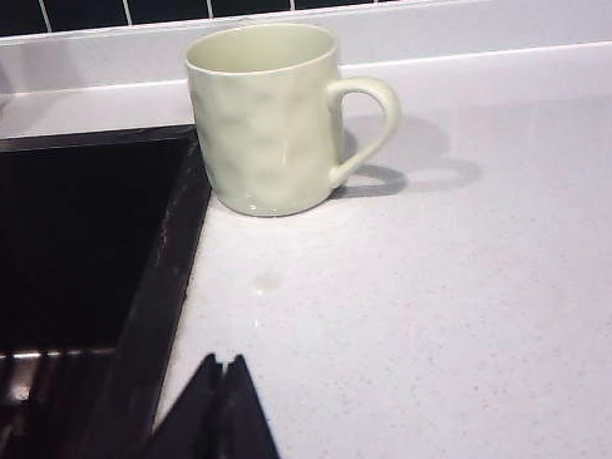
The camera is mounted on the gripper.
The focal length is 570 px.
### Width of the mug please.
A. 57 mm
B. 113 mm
B

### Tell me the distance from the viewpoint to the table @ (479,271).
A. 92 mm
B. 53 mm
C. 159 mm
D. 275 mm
D

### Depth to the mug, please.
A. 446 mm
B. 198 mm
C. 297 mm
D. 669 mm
C

